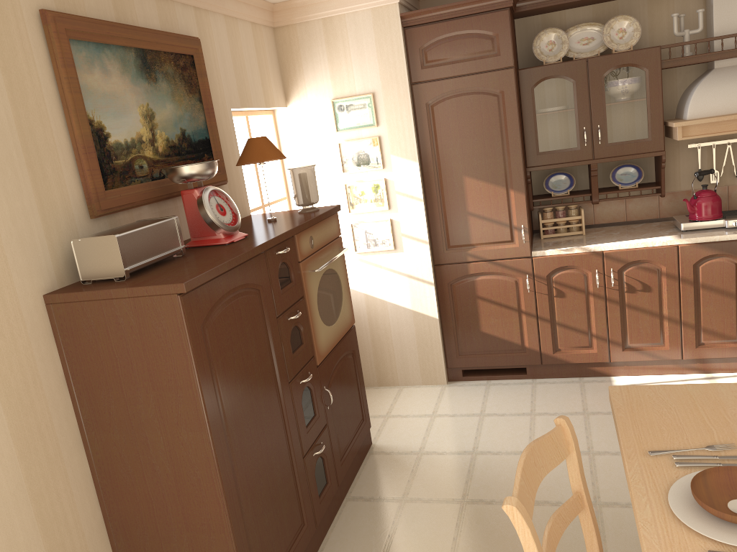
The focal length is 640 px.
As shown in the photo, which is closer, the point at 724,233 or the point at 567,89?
the point at 724,233

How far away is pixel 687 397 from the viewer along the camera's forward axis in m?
1.93

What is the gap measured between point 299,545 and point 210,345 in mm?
1012

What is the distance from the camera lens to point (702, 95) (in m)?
3.64

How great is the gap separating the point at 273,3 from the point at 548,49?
66.9 inches

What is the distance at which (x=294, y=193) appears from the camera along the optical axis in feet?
10.2

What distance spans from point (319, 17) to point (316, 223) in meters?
1.54

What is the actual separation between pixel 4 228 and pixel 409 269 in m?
2.55

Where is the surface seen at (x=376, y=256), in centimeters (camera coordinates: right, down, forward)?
(5, -13, 409)

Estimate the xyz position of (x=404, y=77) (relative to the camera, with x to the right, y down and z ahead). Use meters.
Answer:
(0.21, -1.17, 3.76)

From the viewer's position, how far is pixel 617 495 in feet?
9.12

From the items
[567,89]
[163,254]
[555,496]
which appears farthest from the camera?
[567,89]

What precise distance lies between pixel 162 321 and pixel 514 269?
2527mm

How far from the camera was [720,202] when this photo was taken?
3.72 metres

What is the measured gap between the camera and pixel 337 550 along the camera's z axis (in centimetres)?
269

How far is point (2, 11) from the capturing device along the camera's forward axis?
1926mm

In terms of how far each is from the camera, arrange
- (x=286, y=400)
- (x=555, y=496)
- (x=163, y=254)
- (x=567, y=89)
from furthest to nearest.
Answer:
(x=567, y=89) → (x=555, y=496) → (x=286, y=400) → (x=163, y=254)

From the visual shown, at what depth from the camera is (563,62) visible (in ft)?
12.5

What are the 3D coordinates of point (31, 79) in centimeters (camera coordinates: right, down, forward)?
(-106, -62, 201)

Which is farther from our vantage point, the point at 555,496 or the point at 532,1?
the point at 532,1

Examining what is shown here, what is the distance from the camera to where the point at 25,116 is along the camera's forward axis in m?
1.98

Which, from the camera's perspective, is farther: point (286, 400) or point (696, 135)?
point (696, 135)

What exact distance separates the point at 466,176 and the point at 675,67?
1.48m
